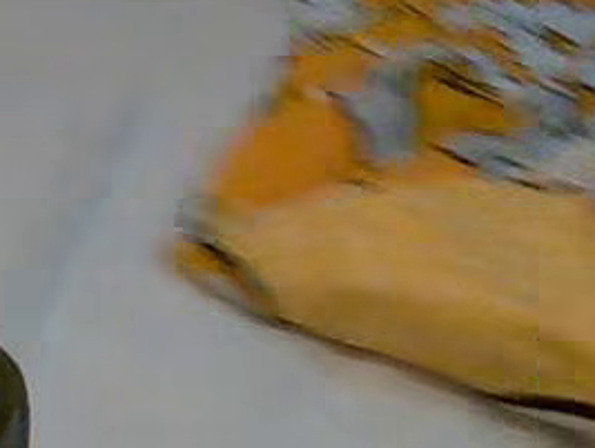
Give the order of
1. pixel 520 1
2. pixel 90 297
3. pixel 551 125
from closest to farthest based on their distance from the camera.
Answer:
pixel 90 297
pixel 551 125
pixel 520 1

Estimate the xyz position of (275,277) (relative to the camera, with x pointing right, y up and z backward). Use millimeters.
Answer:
(-11, -24, -401)

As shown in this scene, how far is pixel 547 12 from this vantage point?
91.4 cm

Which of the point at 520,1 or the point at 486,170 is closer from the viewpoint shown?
the point at 486,170

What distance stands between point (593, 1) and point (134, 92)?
547 millimetres

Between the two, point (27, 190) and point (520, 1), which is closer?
point (27, 190)

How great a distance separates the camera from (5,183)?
516 millimetres

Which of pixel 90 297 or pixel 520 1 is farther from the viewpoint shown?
pixel 520 1

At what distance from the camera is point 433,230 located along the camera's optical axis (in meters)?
0.42

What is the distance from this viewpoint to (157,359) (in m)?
0.37

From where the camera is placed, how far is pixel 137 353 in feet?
1.23

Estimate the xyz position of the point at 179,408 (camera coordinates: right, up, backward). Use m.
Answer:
(-0.046, -0.072, -0.345)

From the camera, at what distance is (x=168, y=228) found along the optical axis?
47.7cm

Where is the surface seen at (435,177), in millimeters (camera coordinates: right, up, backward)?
(78, 26, -533)

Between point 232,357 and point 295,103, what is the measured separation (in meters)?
0.27

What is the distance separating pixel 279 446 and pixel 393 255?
0.11 metres

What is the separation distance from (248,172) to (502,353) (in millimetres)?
211

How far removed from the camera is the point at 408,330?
37.2 cm

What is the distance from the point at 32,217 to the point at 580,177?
319 mm

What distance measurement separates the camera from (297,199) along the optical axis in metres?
0.48

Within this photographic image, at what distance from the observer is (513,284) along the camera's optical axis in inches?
14.82

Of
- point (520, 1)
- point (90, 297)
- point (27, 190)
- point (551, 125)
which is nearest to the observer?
point (90, 297)

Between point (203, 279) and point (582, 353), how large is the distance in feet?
0.57
